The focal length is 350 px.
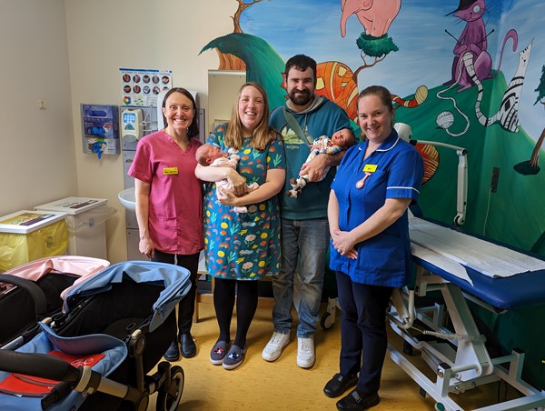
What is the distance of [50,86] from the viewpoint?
2.60 metres

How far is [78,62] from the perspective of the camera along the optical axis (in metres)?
2.77

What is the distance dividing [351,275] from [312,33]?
185 centimetres

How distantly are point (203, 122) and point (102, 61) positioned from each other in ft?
3.01

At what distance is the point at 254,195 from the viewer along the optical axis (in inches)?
67.8

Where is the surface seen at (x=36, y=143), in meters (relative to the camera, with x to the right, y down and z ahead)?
(-1.67, -0.44, 2.51)

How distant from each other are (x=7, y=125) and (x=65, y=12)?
1.05 metres

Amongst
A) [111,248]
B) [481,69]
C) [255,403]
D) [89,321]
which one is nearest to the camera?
[89,321]

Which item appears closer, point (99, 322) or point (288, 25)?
point (99, 322)

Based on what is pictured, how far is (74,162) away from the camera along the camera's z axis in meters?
2.91

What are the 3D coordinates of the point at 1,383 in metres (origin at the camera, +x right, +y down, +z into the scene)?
(-0.80, 0.52, 1.04)

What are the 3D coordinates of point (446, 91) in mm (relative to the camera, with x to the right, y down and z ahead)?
(1274, -835, 2596)

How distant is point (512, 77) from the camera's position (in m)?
2.26

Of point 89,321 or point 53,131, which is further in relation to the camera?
point 53,131

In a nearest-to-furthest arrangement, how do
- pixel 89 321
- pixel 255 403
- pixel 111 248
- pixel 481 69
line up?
pixel 89 321 → pixel 255 403 → pixel 481 69 → pixel 111 248

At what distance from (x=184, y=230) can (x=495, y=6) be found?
2.55 m

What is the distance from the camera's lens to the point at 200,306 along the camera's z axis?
269cm

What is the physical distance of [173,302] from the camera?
4.48ft

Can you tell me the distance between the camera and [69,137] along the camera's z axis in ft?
9.30

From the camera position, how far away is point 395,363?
1958mm

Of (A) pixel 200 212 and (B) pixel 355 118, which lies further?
(B) pixel 355 118

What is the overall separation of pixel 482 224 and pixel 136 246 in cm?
267

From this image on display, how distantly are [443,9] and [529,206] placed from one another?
58.5 inches
